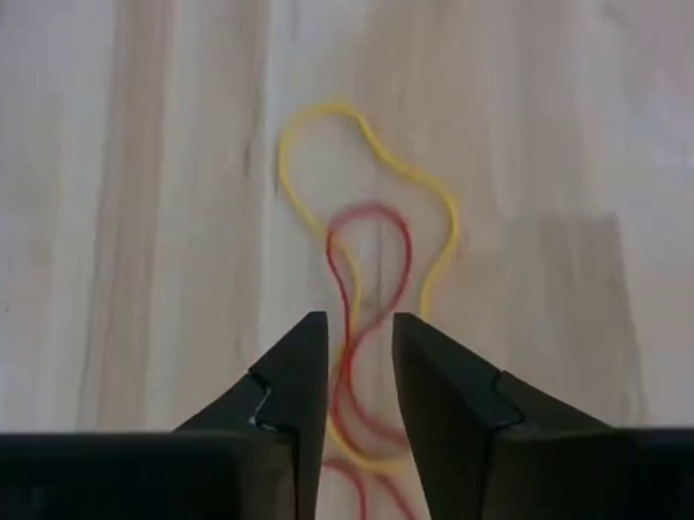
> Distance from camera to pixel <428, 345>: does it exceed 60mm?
Yes.
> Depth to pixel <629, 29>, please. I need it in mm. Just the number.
194
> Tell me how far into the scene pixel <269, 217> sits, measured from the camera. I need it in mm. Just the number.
186
